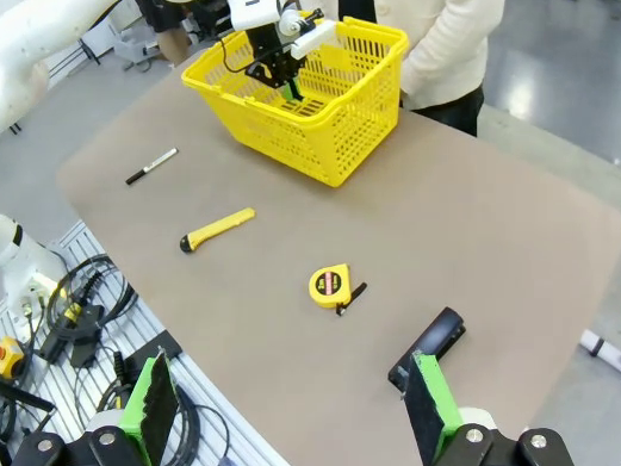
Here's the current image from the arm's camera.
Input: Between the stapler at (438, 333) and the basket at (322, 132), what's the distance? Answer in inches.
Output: 12.2 inches.
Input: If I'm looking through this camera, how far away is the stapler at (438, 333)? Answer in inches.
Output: 19.7 inches.
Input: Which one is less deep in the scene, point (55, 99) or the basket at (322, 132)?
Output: The basket at (322, 132).
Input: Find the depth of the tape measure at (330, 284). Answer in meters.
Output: 0.615 meters.
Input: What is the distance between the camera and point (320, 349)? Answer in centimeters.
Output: 58.2 centimeters.
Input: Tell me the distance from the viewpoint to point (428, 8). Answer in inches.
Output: 28.4 inches.
